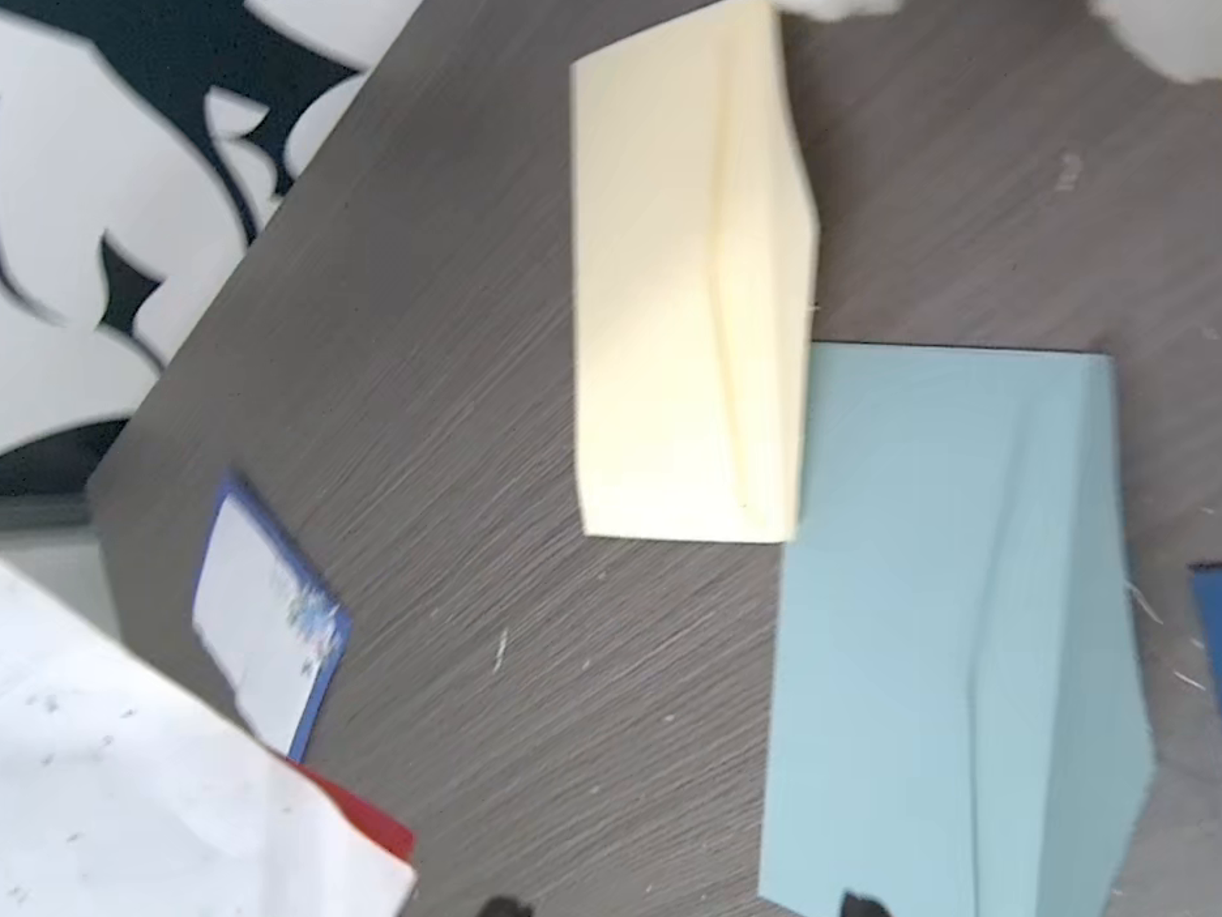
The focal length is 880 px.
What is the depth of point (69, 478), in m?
0.760
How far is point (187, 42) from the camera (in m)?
0.496
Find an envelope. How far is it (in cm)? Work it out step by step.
Pixel: (958, 772)
Opposite edges: (775, 673), (1143, 700)
Span in the image = √((1143 - 775)² + (700 - 673)²) = 369 px
Physical span ≈ 13.8 cm
Depth = focal length × physical span / span in the image = 880 × 13.8 / 369 = 32.9 cm
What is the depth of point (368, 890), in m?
0.169
